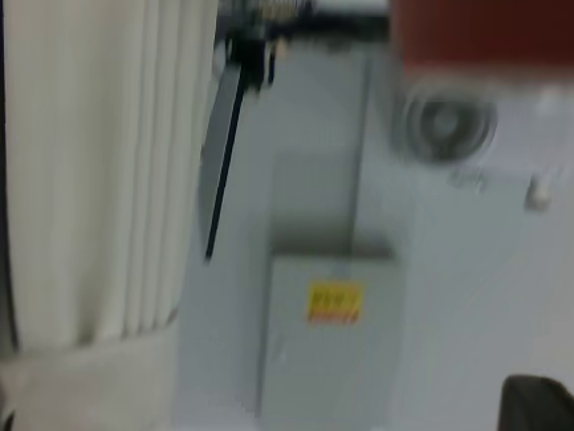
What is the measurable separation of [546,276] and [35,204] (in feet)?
9.485

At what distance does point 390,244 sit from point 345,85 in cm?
66.3

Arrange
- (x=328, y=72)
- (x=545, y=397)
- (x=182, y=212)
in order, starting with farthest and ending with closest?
(x=328, y=72) > (x=182, y=212) > (x=545, y=397)

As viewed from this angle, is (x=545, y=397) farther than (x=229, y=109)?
No

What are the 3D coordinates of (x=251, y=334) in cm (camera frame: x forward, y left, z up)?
(332.6, 14.8, -49.4)

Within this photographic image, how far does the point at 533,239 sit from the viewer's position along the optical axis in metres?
3.249

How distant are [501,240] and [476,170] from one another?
1.088 ft

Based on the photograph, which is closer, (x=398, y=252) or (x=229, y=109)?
(x=229, y=109)

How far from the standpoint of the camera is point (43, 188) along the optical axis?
68.7 cm

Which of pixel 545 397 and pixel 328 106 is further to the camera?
pixel 328 106

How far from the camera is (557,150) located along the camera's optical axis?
305.0cm

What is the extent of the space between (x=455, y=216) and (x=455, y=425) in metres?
0.890

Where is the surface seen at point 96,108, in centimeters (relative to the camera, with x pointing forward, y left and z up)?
(67.9, 16.1, 9.1)

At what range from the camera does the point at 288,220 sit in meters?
3.236

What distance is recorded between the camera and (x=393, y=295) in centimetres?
328.9

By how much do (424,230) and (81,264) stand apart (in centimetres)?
263.4

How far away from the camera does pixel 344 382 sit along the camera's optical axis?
3.361 m

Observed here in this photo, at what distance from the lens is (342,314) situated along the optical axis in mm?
3303

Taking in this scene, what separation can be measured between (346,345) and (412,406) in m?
0.387

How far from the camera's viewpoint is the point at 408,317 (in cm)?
331.5

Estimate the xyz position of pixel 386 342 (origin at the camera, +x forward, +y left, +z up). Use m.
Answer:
(3.329, -0.408, -0.524)

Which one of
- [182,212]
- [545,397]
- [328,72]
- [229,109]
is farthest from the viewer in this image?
[328,72]

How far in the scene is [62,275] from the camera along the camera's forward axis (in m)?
0.710
